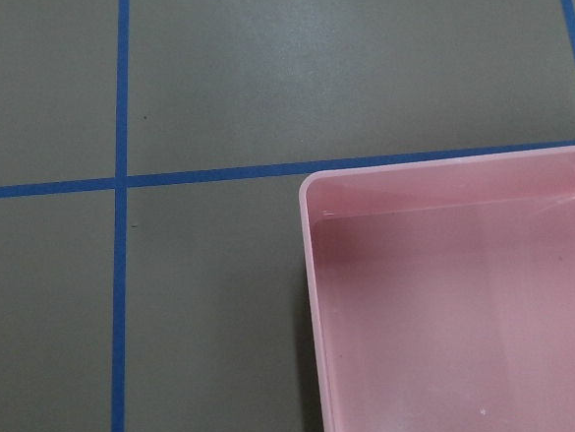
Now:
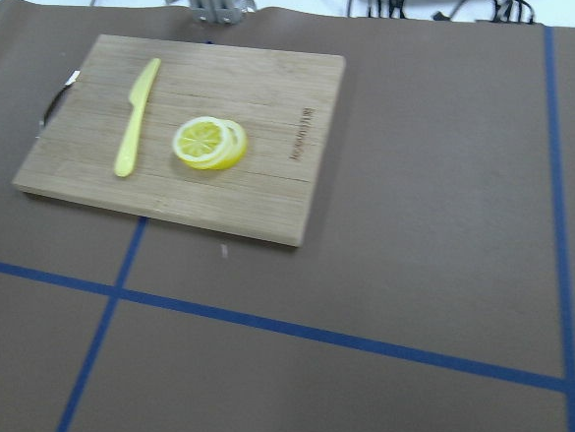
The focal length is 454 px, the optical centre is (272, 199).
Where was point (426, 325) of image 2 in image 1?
[2, 163]
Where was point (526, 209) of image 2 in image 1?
[95, 28]
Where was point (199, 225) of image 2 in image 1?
out of view
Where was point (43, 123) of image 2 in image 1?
out of view
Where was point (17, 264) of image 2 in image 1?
out of view
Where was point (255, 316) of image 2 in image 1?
out of view
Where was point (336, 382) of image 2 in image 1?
out of view
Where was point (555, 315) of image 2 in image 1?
[115, 124]
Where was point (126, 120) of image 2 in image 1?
out of view
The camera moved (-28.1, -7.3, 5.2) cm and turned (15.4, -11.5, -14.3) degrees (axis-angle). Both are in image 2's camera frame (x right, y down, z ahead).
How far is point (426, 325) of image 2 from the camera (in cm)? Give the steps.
Same point in image 1: (2, 163)
Lens distortion: small
Corrected for the turn = (2, 163) rotated by (-15.4, 11.5, 14.3) degrees = (114, 233)
Disparity in x = 114 - 426 = -312 px
Pixels from centre = 114 - 272 = -158 px
Depth = (focal length * move right - pixels from centre * move ahead) / disparity = (454 * (-28.1) - (-158) * 5.2) / (-312) = (-12757.4 - (-821.6)) / (-312) = -11935.8 / (-312) = 38.3 cm
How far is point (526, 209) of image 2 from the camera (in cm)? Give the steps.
Same point in image 1: (95, 28)
Lens distortion: small
Corrected for the turn = (95, 28) rotated by (-15.4, 11.5, 14.3) degrees = (229, 138)
Disparity in x = 229 - 526 = -297 px
Pixels from centre = 229 - 272 = -43 px
Depth = (focal length * move right - pixels from centre * move ahead) / disparity = (454 * (-28.1) - (-43) * 5.2) / (-297) = (-12757.4 - (-223.6)) / (-297) = -12533.8 / (-297) = 42.2 cm
